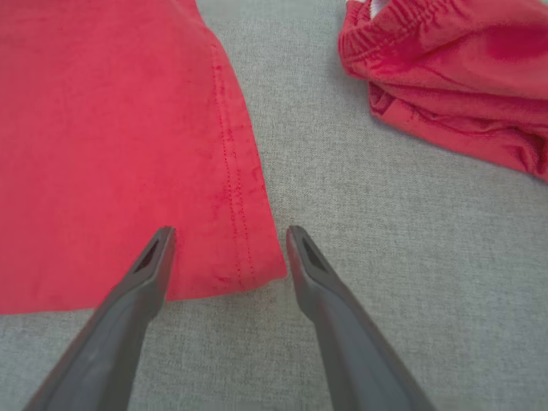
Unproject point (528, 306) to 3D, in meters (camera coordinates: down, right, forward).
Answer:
(0.043, 0.109, 0.129)

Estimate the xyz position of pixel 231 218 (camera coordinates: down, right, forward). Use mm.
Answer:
(6, -19, 121)

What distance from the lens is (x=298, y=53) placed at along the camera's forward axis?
18.2 centimetres

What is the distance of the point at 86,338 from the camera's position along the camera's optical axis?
0.058m

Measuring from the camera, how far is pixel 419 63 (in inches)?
5.15

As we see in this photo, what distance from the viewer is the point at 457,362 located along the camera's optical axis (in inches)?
4.55

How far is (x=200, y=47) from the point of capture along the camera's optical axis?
149 millimetres

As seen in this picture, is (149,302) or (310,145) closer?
(149,302)

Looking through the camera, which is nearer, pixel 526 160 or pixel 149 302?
pixel 149 302

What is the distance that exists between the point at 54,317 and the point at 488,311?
179 mm

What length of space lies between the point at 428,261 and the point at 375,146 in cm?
6.1

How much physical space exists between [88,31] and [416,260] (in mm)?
201

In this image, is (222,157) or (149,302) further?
(222,157)

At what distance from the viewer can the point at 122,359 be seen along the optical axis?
0.060 metres

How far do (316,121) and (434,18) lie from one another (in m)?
0.064

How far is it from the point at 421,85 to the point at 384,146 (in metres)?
0.032

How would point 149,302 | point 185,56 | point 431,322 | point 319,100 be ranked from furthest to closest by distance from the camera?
point 319,100 → point 185,56 → point 431,322 → point 149,302

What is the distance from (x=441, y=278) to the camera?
0.128 meters

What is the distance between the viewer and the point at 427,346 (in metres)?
0.116

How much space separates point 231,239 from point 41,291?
0.269ft

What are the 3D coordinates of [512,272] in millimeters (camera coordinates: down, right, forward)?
(30, 106, 134)

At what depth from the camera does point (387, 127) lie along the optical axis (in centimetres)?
16.0

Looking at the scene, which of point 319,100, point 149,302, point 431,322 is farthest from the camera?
point 319,100
